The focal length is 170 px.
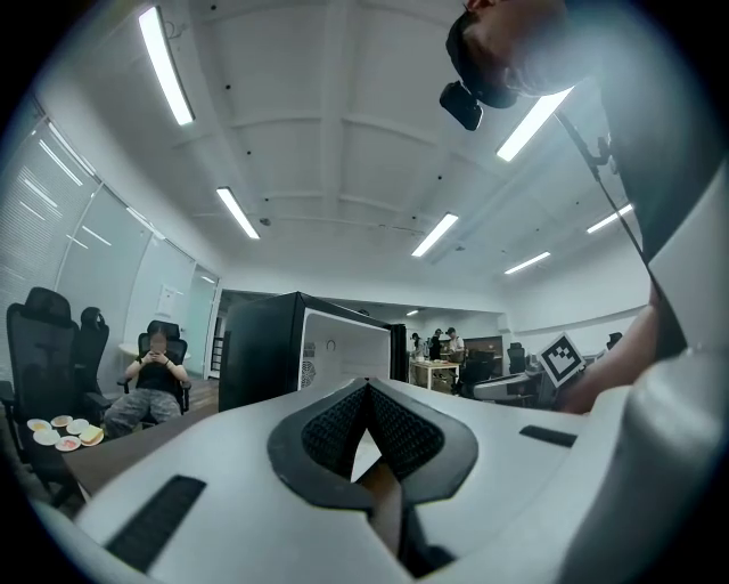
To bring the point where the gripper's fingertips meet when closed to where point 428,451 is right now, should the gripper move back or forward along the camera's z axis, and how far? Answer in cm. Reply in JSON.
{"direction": "back", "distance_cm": 5.5}

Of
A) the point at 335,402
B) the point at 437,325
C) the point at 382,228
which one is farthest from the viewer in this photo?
the point at 437,325

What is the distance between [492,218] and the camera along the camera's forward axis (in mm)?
2884

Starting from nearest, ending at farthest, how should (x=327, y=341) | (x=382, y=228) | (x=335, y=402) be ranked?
(x=335, y=402)
(x=327, y=341)
(x=382, y=228)

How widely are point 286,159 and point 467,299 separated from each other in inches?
199.20

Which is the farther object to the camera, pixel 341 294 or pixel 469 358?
pixel 341 294

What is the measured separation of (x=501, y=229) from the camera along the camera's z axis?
10.272ft

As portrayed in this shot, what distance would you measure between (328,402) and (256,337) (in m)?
0.306

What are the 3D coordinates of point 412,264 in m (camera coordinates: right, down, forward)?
(1.221, -0.803, 4.243)

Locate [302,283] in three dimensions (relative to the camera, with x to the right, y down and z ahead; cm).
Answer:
(-135.7, -26.8, 363.4)

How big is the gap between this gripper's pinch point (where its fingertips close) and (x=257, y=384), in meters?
0.289

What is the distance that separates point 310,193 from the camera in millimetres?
2860

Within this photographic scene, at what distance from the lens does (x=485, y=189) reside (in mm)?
2334

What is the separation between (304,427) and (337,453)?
3.6cm

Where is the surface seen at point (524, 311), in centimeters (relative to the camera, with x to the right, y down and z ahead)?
(479.8, 48.7, 407.9)

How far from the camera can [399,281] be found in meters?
4.028

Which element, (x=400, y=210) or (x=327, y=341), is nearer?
(x=327, y=341)

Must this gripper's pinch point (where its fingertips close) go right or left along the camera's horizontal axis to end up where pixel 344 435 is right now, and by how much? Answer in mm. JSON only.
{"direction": "left", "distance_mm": 19}

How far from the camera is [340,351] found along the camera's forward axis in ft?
2.156

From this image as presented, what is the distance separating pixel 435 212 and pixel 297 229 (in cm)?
299.5

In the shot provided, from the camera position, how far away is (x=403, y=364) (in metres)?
0.565

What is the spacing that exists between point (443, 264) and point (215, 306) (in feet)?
19.004

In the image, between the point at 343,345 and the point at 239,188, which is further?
the point at 239,188

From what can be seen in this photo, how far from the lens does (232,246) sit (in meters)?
3.550

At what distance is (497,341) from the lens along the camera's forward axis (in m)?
4.770

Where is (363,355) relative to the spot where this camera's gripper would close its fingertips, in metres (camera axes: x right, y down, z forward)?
(-0.011, 0.164, 0.500)

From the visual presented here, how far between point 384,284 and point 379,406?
3.895 meters
